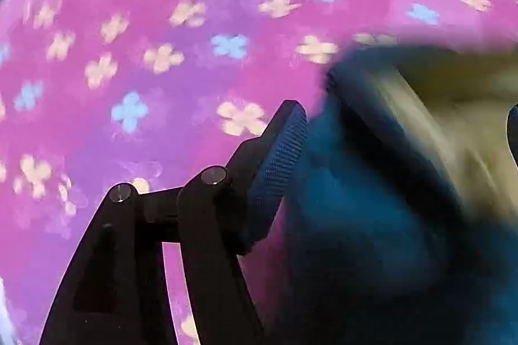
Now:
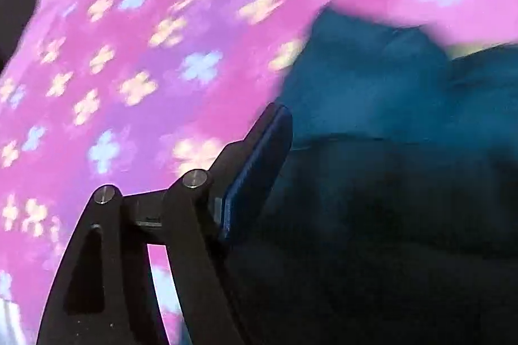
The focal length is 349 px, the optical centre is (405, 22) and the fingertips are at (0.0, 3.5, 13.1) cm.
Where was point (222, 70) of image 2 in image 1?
[252, 51]
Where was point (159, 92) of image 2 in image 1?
[188, 63]
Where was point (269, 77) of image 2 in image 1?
[299, 59]
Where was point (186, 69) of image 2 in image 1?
[216, 47]
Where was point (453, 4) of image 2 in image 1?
[433, 27]
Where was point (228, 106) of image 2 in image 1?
[264, 80]
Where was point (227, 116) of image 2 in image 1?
[265, 87]
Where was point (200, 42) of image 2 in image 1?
[225, 26]
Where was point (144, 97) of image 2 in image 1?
[172, 66]
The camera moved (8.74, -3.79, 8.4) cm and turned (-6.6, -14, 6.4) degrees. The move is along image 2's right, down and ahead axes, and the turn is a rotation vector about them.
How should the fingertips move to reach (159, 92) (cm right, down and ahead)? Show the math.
Match in image 1: (188, 63)
Lens distortion: too large to triangulate
Depth by eye ≈ 24.2 cm
Right of the camera ≈ -21.4 cm
Down from the camera ≈ 6.1 cm
From the fingertips = (right, down, depth) − fingertips = (-21.4, 6.1, 24.2) − (0.0, 3.5, 13.1) = (-21.4, 2.6, 11.1) cm
If I closed now, would that point be between the fingertips? no
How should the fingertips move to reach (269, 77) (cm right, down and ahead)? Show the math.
Match in image 1: (299, 59)
Lens distortion: small
Without the rotation = (299, 59) rotated by (6.6, 14, -6.4) degrees = (390, 24)
Shift in x = 390 − 269 = 121 px
Pixels from centre = 390 − 405 = -15 px
Depth = (focal length × move right − pixels from centre × move ahead) ÷ shift = (349 × 8.74 − (-15) × 8.4) ÷ 121 = (3050.26 − (-126)) ÷ 121 = 3176.26 ÷ 121 = 26.3 cm
Right of the camera ≈ -11.0 cm
Down from the camera ≈ 4.4 cm
From the fingertips = (right, down, depth) − fingertips = (-11.0, 4.4, 26.3) − (0.0, 3.5, 13.1) = (-11.0, 0.9, 13.2) cm
If I closed now, would that point be between the fingertips? no
